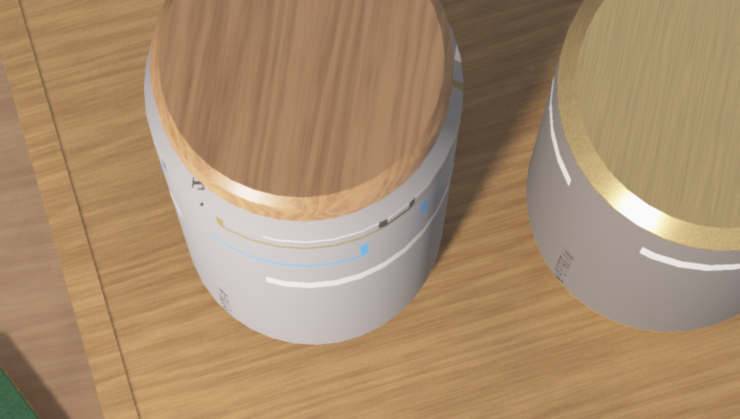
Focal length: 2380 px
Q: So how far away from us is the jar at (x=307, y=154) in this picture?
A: 19.1 inches
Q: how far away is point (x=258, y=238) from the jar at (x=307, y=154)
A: 1.1 inches
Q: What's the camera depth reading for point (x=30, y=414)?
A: 48.4 inches
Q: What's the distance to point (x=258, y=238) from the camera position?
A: 19.9 inches
